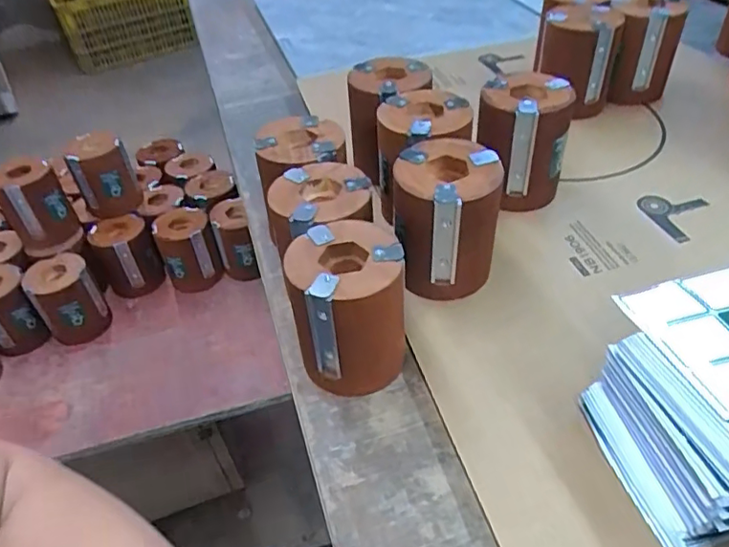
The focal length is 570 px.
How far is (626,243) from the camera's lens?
49.6 centimetres

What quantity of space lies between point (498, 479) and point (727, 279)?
20.0 cm

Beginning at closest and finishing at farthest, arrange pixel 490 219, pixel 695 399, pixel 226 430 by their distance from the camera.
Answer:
pixel 695 399, pixel 490 219, pixel 226 430

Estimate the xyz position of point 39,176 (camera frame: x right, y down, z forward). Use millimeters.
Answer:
(-439, -131, 768)

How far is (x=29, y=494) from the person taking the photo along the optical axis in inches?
9.36

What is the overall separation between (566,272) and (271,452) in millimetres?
757

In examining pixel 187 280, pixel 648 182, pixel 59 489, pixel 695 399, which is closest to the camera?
pixel 59 489

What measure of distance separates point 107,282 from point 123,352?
0.413 ft

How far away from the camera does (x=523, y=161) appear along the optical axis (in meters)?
0.505

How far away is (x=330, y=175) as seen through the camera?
460 mm

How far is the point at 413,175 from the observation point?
1.383 ft

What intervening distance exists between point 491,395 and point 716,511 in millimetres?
145

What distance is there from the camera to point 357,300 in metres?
0.349

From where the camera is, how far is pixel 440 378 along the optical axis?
16.48 inches

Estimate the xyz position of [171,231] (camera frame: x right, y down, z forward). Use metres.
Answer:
(-0.275, -0.059, 0.811)

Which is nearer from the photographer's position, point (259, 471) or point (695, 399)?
point (695, 399)

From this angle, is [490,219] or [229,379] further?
[229,379]

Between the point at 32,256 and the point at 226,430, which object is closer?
the point at 32,256

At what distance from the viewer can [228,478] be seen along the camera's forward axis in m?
1.039

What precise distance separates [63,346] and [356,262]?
0.586 m

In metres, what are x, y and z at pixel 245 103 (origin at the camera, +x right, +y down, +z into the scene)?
(-0.166, -0.237, 0.792)

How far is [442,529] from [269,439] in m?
0.762

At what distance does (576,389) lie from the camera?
15.11 inches
